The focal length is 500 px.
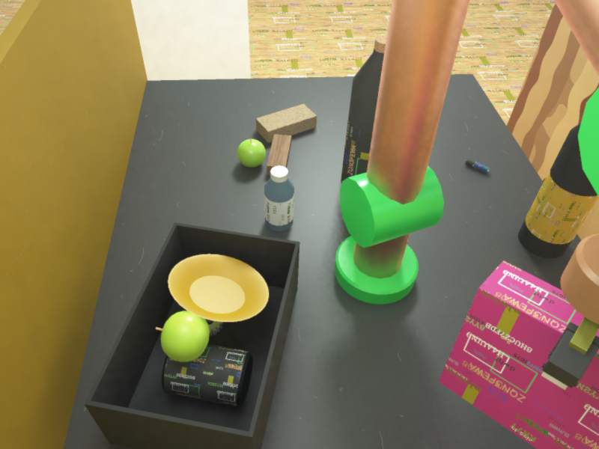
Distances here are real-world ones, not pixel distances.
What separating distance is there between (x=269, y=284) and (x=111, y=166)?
1.255 feet

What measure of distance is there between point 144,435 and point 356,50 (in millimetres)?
2543

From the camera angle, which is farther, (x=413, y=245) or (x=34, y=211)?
(x=413, y=245)

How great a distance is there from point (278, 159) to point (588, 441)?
0.738 meters

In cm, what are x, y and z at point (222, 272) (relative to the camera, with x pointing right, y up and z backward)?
(-11.7, -7.2, -75.6)

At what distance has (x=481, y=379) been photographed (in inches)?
21.89

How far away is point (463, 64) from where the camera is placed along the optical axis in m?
2.707

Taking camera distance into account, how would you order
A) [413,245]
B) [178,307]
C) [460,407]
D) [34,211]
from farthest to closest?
[413,245] → [178,307] → [460,407] → [34,211]

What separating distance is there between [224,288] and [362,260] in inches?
9.11

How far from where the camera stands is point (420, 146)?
0.639 meters

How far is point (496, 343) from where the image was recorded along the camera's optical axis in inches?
20.61

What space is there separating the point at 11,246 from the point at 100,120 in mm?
404

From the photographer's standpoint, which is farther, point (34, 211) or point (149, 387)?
point (149, 387)

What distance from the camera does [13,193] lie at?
554 millimetres

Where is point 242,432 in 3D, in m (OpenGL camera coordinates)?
(-0.064, -0.234, -0.561)

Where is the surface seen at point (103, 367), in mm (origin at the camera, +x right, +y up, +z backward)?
(-239, -175, -610)

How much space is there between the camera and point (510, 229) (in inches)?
37.98

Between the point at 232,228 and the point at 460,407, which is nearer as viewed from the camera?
the point at 460,407

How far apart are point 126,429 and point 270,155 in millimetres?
620

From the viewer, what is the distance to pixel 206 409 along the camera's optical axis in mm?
697

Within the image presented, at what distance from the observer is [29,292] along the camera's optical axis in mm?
581

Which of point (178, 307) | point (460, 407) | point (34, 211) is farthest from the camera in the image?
point (178, 307)

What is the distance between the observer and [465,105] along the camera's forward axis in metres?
1.265
